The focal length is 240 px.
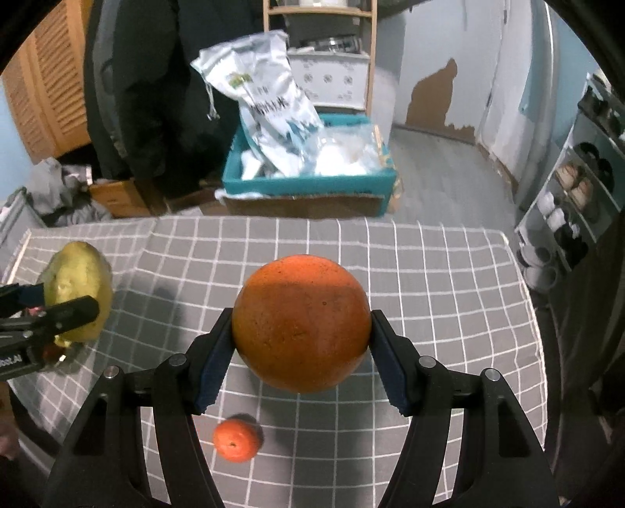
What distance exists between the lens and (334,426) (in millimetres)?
197

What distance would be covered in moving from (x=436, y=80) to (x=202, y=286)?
1.618 metres

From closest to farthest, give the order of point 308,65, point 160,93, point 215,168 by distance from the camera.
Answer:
1. point 160,93
2. point 308,65
3. point 215,168

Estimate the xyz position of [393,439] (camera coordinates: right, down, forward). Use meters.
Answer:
(0.094, 0.192, 0.181)

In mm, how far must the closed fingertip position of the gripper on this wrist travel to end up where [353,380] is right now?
150

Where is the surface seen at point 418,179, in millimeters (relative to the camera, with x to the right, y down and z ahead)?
(556, -352, 1020)

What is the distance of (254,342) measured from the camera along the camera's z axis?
90 millimetres

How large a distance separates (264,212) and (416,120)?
1.385 meters

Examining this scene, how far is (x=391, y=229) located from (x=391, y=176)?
0.562 feet

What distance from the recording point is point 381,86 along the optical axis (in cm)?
77.7

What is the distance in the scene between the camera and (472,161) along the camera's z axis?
3.786ft

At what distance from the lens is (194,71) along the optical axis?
390mm

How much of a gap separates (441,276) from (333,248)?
0.509 ft

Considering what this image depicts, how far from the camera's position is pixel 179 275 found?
0.294m

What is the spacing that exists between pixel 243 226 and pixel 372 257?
176 mm

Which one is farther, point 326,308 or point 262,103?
point 262,103

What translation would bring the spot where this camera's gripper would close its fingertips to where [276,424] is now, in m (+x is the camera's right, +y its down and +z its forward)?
(-0.028, 0.138, 0.070)

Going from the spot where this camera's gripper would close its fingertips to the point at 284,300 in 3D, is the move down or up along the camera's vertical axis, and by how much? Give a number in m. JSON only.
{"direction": "up", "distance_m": 0.018}

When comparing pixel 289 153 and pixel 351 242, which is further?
pixel 289 153

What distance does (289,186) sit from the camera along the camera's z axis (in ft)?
1.463

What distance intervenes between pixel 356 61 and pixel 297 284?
64.4cm

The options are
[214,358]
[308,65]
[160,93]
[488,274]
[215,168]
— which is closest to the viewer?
[214,358]

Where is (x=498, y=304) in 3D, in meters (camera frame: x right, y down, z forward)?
(0.268, 0.071, 0.244)

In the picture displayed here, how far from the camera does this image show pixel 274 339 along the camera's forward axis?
87mm

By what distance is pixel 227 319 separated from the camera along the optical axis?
10.4 centimetres

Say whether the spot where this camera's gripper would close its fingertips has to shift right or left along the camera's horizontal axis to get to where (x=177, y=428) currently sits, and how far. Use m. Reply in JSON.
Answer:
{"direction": "left", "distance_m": 0.033}

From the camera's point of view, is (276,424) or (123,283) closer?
(276,424)
